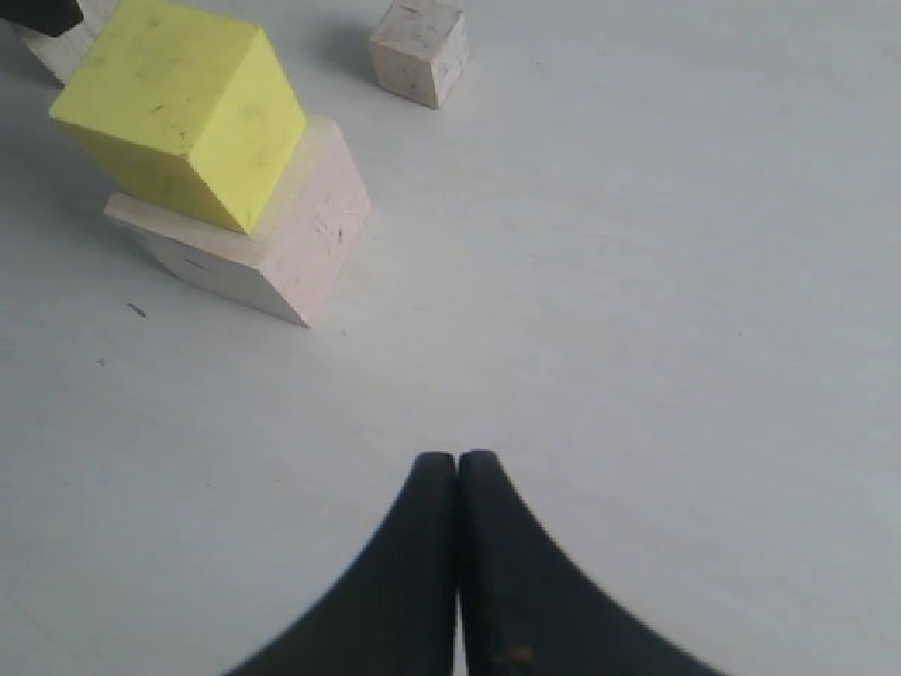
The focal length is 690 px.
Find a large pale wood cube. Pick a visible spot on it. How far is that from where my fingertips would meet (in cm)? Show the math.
Where the fingertips would meet: at (457, 507), depth: about 12.0 cm
Large pale wood cube: at (279, 271), depth: about 31.1 cm
Ahead = object depth - fingertip depth = 31.1 - 12.0 = 19.1 cm
Right of the fingertips: about -7.7 cm
Down from the fingertips: about -5.2 cm
Distance = sqrt(ahead^2 + right^2 + down^2) = sqrt(19.1^2 + (-7.7)^2 + (-5.2)^2) = 21.2 cm
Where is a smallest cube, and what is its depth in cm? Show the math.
Pixel: (417, 42)
Opposite edges: (375, 30), (463, 65)
Span in pixels = sqrt((463 - 375)^2 + (65 - 30)^2) = 95 px
Real span: about 5.5 cm
Depth = focal length * real span / span in pixels = 690 * 5.5 / 95 = 39.9 cm
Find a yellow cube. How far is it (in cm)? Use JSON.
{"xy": [179, 99], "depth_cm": 24.9}
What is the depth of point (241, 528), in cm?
33.3
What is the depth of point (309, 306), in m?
0.35
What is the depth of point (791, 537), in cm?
30.7
